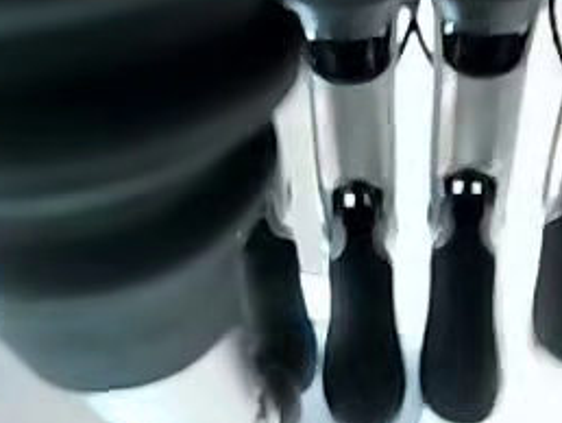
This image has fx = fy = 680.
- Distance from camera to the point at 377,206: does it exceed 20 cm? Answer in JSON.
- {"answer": false}
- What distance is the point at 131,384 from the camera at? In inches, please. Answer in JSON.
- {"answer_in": 3.3}
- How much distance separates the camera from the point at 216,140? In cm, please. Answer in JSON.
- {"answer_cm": 6.5}
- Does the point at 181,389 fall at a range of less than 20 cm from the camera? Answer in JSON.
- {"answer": true}
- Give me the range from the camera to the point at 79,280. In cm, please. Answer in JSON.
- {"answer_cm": 6.7}
